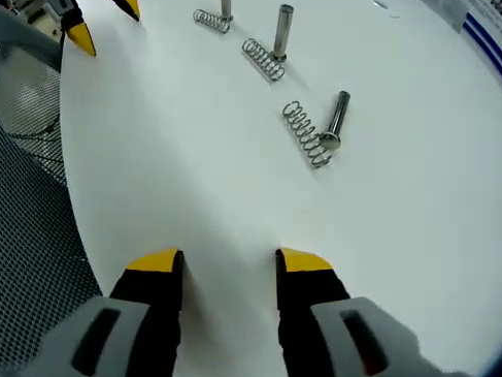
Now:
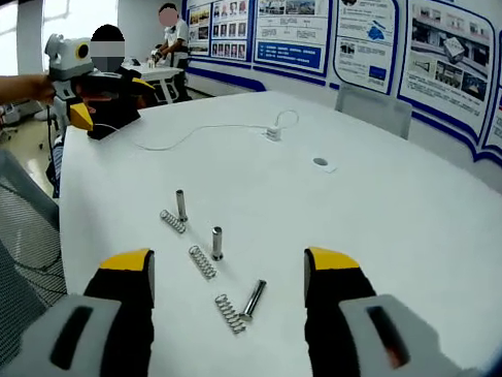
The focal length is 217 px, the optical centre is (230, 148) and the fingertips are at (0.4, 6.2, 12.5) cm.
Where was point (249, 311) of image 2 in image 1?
[336, 130]
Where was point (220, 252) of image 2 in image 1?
[283, 52]
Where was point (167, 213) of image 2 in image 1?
[203, 12]
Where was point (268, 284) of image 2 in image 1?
[352, 100]
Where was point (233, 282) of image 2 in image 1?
[304, 91]
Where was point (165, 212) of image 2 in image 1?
[200, 11]
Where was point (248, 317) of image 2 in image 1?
[335, 140]
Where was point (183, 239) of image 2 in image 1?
[228, 39]
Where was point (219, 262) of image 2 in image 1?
[283, 64]
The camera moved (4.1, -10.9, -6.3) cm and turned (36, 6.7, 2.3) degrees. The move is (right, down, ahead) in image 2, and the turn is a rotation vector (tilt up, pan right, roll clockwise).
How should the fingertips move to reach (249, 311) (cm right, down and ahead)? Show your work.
In image 1: (336, 130)
Lens distortion: large, but it mostly cancels out here
Corrected for the turn = (336, 130) rotated by (-36, -6.7, -2.3) degrees = (321, 272)
Disparity in x = 321 - 249 = 72 px
Pixels from centre = 321 - 230 = 91 px
Depth = (focal length * move right - pixels from centre * move ahead) / disparity = (217 * 4.1 - 91 * (-6.3)) / 72 = (889.7 - (-573.3)) / 72 = 1463 / 72 = 20.3 cm
Right of the camera ~ 2.3 cm
Down from the camera ~ 19.1 cm
From the fingertips = (right, down, depth) - fingertips = (2.3, 19.1, 20.3) - (0.4, 6.2, 12.5) = (1.9, 12.9, 7.8) cm
Between the fingers? no
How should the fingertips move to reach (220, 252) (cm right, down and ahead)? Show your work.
In image 1: (283, 52)
Lens distortion: too large to triangulate
Estimated depth ~ 27.1 cm
Right of the camera ~ -1.4 cm
Down from the camera ~ 14.0 cm
From the fingertips = (right, down, depth) - fingertips = (-1.4, 14.0, 27.1) - (0.4, 6.2, 12.5) = (-1.8, 7.8, 14.6) cm
Between the fingers? no
